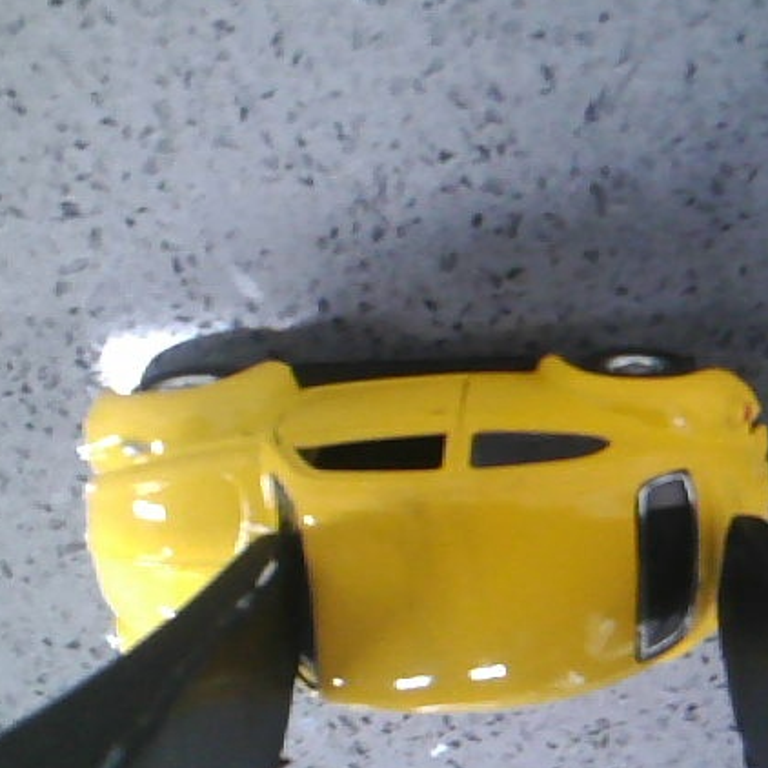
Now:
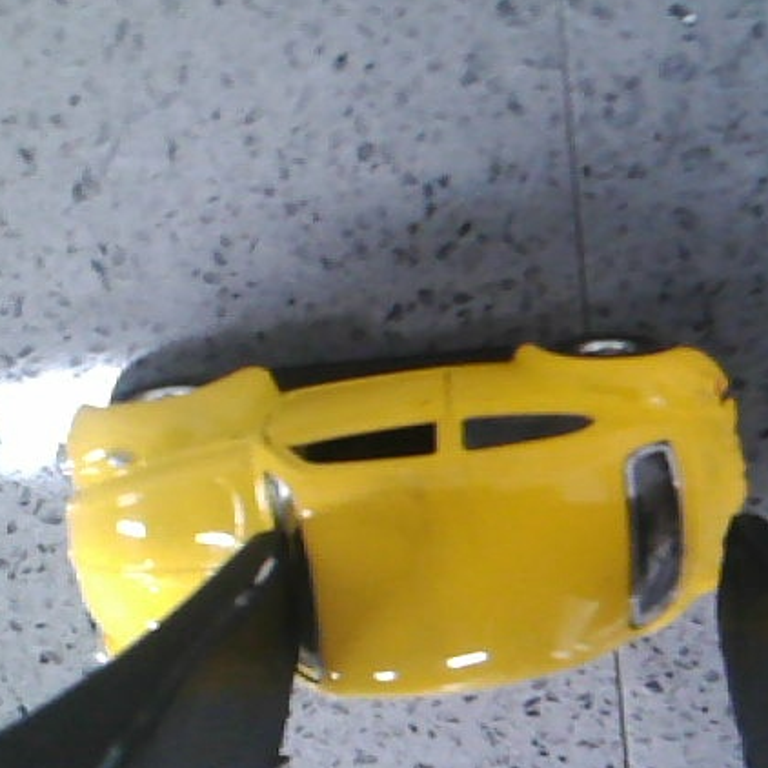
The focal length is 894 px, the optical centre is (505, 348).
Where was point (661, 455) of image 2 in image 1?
moved
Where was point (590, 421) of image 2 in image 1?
moved
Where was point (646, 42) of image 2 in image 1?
out of view
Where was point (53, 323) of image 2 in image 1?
[542, 244]
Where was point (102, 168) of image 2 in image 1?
[615, 88]
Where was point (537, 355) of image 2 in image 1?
moved
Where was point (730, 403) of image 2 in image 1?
moved
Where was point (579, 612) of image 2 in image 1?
moved
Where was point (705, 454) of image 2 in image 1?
moved
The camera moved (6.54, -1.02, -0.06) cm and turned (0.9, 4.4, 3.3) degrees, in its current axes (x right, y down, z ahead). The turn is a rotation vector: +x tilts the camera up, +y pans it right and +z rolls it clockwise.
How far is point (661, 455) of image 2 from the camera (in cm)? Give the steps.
Match in image 1: it moved, so can't triangulate
Depth by eye ~ 11.5 cm
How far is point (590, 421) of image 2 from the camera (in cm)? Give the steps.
Match in image 1: it moved, so can't triangulate
Depth by eye ~ 11.5 cm
